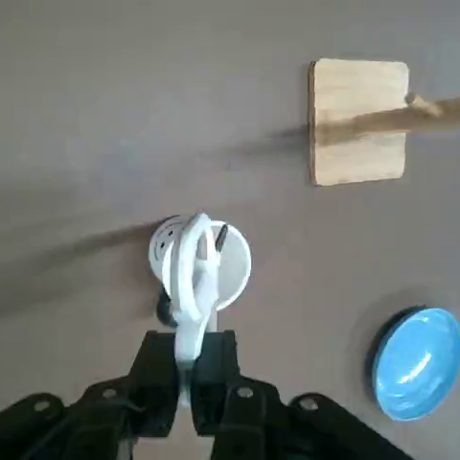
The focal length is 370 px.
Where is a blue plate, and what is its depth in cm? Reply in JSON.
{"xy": [418, 359], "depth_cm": 63.4}
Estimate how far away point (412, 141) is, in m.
0.56
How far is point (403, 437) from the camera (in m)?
0.66
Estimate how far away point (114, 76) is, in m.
0.39
